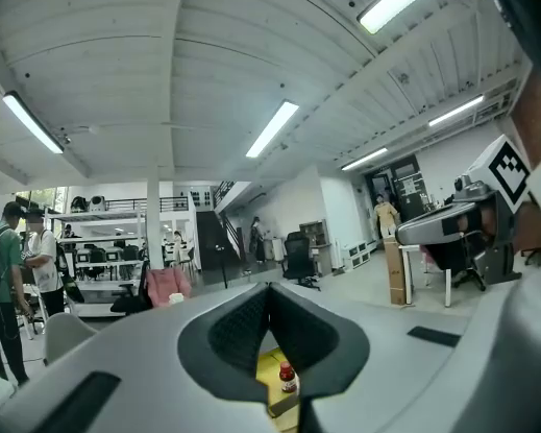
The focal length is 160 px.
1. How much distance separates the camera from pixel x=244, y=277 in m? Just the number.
3.54
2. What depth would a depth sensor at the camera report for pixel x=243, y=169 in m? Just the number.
3.76
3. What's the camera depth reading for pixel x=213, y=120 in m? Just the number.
1.94
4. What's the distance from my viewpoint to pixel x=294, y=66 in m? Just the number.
1.28
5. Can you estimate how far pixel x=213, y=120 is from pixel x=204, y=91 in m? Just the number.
0.53
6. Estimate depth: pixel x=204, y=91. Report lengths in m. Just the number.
1.42
